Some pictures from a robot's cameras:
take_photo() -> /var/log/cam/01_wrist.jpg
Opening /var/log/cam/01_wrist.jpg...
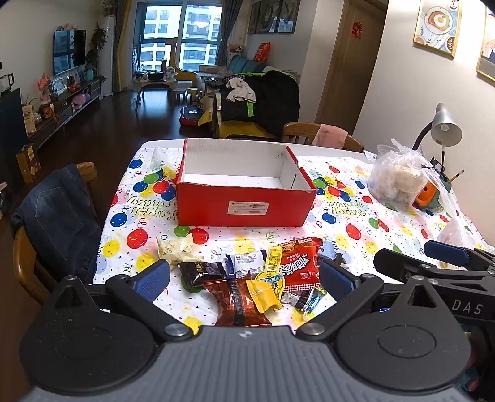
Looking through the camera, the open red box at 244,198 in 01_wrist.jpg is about 44.5 centimetres away.
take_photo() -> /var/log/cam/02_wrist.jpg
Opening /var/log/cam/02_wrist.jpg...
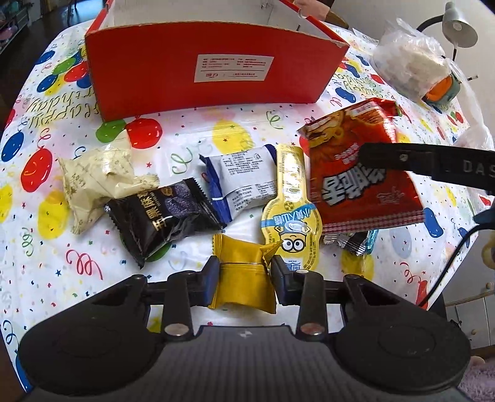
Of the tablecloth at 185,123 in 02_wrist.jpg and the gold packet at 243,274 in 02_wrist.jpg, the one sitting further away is the tablecloth.
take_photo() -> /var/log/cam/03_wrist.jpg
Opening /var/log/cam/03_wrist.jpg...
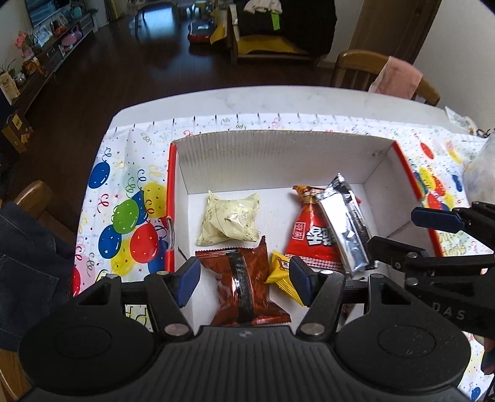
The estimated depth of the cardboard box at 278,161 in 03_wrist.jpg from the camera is 27.9 centimetres.
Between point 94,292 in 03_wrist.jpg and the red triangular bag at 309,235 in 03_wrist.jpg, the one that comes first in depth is point 94,292 in 03_wrist.jpg.
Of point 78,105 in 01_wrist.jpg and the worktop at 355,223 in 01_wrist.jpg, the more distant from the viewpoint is point 78,105 in 01_wrist.jpg.
